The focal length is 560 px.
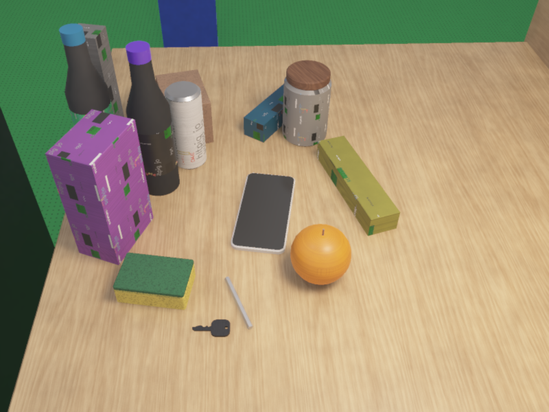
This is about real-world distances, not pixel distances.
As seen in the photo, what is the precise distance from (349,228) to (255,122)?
0.251 m

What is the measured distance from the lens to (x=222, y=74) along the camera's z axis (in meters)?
1.096

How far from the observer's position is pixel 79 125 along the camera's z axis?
26.69 inches

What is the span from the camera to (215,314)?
69.4 cm

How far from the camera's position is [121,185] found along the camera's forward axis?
698 mm

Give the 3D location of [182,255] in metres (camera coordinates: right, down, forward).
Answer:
(-0.125, 0.067, 0.762)

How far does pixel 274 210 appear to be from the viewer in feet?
2.675

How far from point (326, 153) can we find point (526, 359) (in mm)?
402

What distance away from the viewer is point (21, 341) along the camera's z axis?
52.40 inches

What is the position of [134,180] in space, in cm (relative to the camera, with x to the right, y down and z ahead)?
(-18.3, -3.3, 72.9)

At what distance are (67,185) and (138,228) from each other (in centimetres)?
13.6

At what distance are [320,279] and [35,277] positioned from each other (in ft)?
3.288

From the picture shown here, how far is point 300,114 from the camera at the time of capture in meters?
0.886

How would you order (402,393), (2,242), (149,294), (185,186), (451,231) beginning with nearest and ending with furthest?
1. (402,393)
2. (149,294)
3. (451,231)
4. (185,186)
5. (2,242)

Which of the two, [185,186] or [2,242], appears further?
[2,242]

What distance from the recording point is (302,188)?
2.830 ft

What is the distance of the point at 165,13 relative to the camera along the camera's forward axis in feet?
8.700

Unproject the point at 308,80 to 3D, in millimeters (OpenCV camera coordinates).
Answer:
(52, -191, 852)

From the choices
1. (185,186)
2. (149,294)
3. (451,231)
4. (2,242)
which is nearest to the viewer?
(149,294)

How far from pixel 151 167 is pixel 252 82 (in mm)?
354

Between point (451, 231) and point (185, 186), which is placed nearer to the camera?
point (451, 231)

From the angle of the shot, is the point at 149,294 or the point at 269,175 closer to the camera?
the point at 149,294
